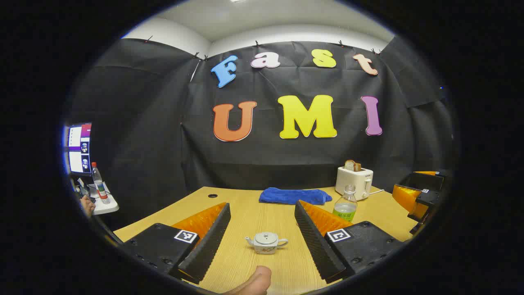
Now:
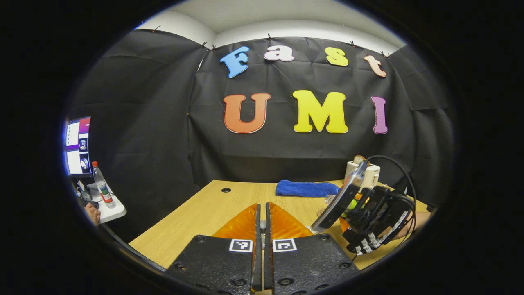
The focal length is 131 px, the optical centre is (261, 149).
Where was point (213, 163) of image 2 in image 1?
[204, 171]
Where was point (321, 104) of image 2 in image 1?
[307, 108]
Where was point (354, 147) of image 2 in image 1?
[345, 151]
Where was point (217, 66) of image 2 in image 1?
[208, 77]
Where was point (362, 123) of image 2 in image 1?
[352, 126]
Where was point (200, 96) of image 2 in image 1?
[192, 106]
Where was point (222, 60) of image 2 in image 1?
[213, 70]
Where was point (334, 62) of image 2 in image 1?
[321, 64]
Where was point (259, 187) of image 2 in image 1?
[245, 194]
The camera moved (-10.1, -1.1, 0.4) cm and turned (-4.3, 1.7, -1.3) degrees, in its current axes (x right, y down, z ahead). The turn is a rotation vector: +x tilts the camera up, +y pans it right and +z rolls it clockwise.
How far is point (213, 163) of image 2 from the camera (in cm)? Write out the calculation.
Same point in image 1: (204, 171)
Lens distortion: too large to triangulate
Depth by eye ≈ 81.2 cm
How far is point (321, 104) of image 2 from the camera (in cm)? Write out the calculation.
Same point in image 1: (307, 108)
Lens distortion: too large to triangulate
Depth by eye ≈ 68.3 cm
